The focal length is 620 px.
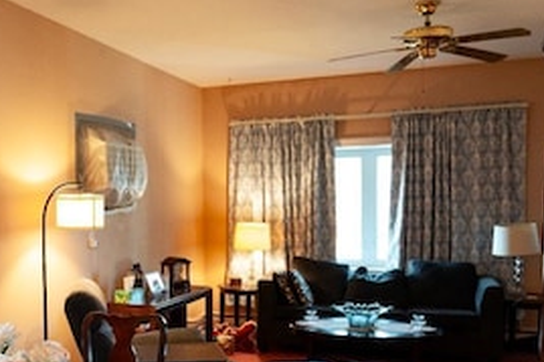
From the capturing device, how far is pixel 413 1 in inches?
175

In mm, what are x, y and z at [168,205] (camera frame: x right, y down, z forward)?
(-1064, 249, 6293)

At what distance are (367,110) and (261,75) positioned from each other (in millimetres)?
1137

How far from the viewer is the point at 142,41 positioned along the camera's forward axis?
502cm

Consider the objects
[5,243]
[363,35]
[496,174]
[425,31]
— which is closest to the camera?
[5,243]

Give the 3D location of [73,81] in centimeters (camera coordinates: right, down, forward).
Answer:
(-148, -74, 452)

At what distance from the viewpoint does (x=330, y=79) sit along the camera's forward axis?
6.98 metres

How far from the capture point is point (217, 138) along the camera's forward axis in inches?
286

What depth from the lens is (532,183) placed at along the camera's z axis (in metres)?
6.60

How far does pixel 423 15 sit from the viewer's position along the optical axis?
4.65m

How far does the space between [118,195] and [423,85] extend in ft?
11.4

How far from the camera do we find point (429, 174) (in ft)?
21.7

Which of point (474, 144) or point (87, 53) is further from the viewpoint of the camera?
point (474, 144)

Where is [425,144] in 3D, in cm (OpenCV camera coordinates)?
(142, -32, 663)

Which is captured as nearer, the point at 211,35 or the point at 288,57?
the point at 211,35

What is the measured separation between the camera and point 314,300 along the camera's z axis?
20.3 ft

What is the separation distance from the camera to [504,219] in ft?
21.4

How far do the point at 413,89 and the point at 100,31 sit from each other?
135 inches

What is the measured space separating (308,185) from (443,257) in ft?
4.92

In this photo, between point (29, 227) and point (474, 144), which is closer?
point (29, 227)

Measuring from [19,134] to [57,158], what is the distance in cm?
46

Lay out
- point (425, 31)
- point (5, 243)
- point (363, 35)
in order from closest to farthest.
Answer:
1. point (5, 243)
2. point (425, 31)
3. point (363, 35)

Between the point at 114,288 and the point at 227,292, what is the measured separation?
193cm
